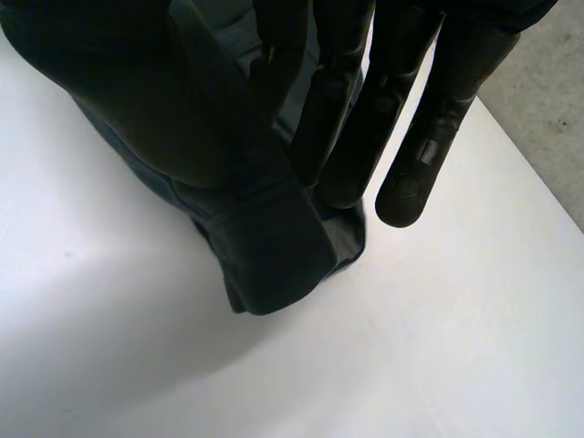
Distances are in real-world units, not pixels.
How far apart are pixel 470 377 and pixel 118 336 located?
283mm

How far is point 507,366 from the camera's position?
1.110ft

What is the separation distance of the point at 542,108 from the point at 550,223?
0.686 ft

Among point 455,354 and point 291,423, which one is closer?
point 291,423

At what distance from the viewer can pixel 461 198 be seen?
44.7cm

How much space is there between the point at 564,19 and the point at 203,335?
720 mm

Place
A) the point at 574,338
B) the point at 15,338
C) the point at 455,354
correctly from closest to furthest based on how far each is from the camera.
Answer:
the point at 15,338 < the point at 455,354 < the point at 574,338

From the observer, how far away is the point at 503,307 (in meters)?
0.378

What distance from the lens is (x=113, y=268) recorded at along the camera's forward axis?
210 millimetres

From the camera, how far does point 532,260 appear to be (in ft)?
1.515

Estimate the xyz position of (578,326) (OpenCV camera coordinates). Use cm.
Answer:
(35.9, 13.7, 44.2)

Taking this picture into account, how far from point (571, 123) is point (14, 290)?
765 mm

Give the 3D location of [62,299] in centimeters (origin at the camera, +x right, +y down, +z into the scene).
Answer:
(-12.3, 4.6, 19.4)

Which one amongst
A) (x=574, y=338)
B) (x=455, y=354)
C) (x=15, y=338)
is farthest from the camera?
(x=574, y=338)

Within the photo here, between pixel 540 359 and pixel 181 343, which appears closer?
pixel 181 343

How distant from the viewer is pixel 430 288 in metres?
0.334

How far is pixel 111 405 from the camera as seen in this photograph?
0.606ft

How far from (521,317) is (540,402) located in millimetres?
84

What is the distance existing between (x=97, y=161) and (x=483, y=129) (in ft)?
1.998

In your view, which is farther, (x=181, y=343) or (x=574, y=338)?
(x=574, y=338)

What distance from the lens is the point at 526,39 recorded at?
2.014ft

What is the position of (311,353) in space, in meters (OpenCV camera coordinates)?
(0.016, 0.094, 0.244)

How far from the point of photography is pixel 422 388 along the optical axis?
10.83 inches
